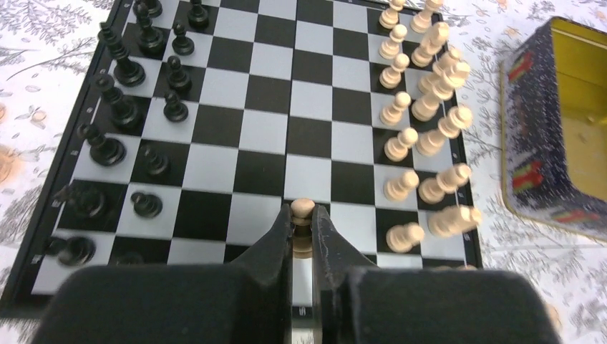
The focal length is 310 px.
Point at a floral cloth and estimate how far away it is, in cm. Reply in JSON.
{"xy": [49, 28], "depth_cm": 23.7}
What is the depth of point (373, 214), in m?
0.21
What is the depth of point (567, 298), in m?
0.23
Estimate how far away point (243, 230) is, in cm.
19.2
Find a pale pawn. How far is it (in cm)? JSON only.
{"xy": [391, 116], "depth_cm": 23.3}
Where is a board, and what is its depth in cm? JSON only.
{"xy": [281, 136], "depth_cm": 21.9}
